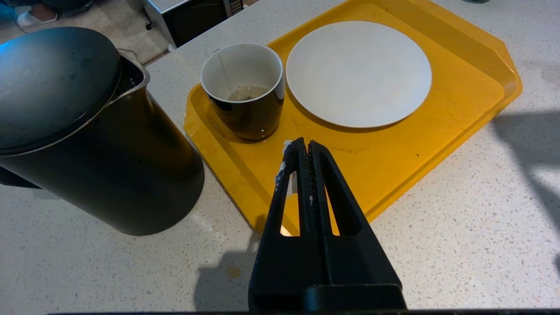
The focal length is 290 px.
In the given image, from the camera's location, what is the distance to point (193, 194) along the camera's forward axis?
32.5 cm

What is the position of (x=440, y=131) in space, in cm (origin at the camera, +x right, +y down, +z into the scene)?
(21.1, -3.6, 36.8)

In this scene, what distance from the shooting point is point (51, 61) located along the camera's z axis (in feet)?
0.687

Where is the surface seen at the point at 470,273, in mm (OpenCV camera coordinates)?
(198, 119, 288)

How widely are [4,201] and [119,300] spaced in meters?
0.211

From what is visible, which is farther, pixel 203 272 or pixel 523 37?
pixel 523 37

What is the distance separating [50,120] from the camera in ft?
0.605

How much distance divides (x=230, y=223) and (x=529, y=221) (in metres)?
0.336

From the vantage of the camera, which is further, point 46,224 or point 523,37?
point 523,37

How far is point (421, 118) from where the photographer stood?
38.0 cm

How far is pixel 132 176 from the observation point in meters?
0.244

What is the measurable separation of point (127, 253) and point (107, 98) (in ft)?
0.630

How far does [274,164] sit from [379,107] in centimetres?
16.2

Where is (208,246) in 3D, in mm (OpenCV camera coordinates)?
(-79, 97, 311)

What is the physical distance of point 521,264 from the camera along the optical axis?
0.290 m

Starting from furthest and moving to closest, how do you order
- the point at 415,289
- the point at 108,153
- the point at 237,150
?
the point at 237,150 → the point at 415,289 → the point at 108,153

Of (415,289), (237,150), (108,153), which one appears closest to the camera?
(108,153)

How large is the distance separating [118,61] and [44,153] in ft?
0.273

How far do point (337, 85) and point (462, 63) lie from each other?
7.85 inches

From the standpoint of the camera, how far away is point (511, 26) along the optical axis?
18.02 inches

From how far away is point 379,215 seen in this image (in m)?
0.323

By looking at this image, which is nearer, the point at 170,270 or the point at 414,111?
the point at 170,270

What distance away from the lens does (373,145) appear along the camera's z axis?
36.5 cm
